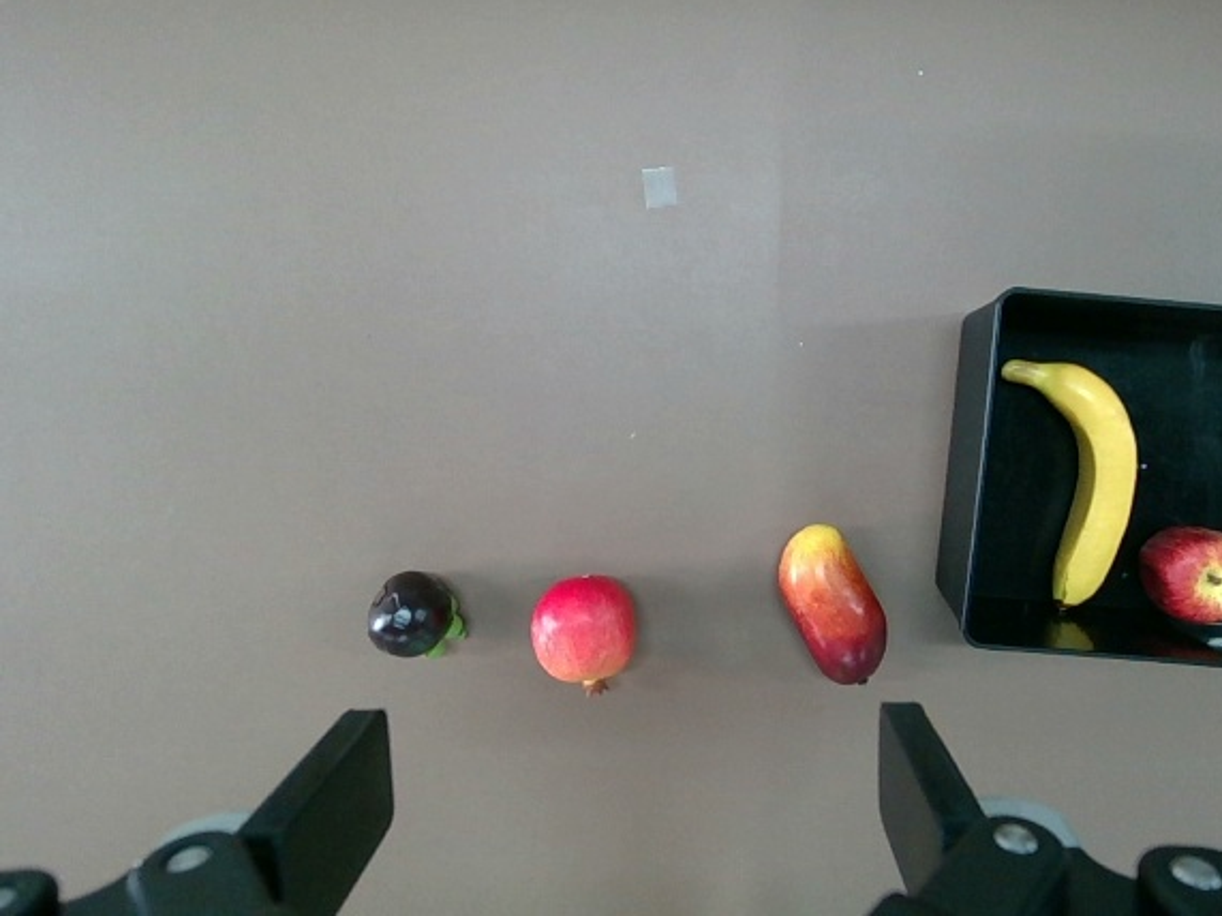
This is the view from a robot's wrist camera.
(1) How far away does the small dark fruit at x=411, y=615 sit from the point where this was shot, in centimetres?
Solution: Roughly 59.2 cm.
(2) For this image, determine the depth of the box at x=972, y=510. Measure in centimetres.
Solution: Roughly 54.9 cm.
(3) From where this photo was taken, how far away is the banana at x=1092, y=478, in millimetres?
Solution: Roughly 610 mm.
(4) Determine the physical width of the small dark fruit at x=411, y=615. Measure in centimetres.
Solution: Roughly 6.3 cm.
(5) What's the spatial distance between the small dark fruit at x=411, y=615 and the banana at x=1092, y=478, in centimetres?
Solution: Roughly 50.6 cm.
